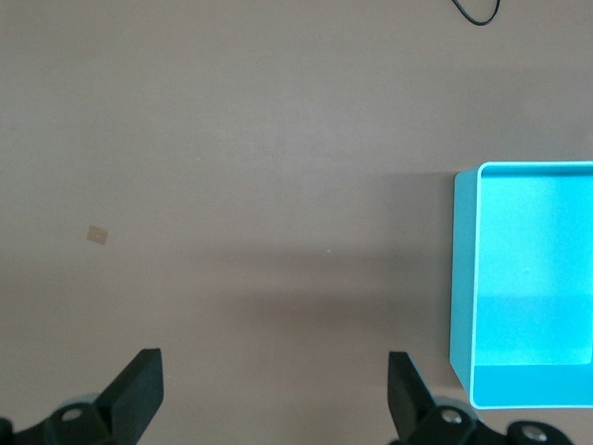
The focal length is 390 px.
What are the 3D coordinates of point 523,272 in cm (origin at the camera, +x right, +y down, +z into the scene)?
(34.5, 7.5, 57.3)

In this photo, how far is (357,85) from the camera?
555 mm

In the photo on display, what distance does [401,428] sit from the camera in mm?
127

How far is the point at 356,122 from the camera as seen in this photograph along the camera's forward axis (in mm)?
560

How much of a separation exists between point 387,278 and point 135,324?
397 mm

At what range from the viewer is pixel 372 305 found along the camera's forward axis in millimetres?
587

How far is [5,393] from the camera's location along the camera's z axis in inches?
24.44

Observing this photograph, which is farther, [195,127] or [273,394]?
[273,394]

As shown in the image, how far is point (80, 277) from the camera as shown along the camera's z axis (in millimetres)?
597

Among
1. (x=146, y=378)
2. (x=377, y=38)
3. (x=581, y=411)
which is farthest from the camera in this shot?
(x=581, y=411)

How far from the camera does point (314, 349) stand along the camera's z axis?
597 millimetres

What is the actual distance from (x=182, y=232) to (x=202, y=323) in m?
0.14

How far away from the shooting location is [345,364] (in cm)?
59.8

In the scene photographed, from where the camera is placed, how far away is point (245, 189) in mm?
575

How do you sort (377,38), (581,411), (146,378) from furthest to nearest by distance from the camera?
(581,411) → (377,38) → (146,378)

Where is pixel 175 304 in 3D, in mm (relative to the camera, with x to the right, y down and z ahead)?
(-188, 127, 597)

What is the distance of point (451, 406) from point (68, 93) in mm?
646

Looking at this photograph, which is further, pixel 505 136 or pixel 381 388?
pixel 381 388

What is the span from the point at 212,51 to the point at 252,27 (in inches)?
2.63

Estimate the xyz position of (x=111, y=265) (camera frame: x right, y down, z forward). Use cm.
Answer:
(-28.4, 6.6, 59.4)

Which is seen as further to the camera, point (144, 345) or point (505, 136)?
point (144, 345)

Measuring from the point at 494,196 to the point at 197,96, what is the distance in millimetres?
463

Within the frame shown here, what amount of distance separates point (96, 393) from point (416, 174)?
60.8 cm
